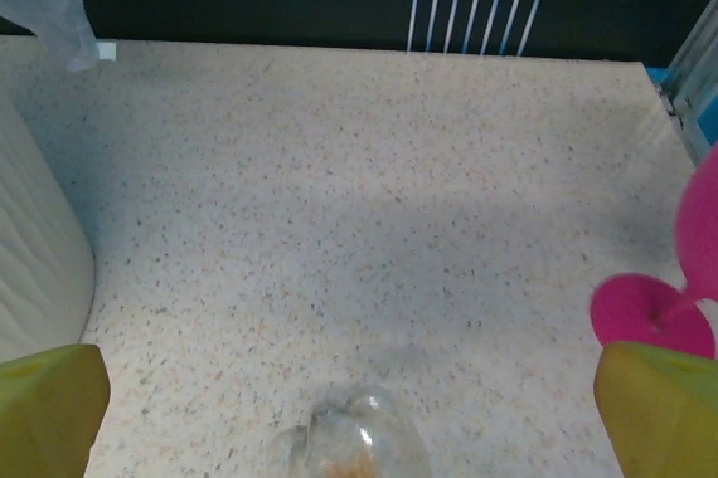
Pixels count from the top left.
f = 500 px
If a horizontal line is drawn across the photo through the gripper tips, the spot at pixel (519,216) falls above it.
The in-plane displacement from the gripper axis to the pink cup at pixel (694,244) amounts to 165 millimetres to the right and 55 millimetres down.
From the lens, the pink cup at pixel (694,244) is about 232 millimetres away.
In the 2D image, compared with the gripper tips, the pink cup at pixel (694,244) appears higher.
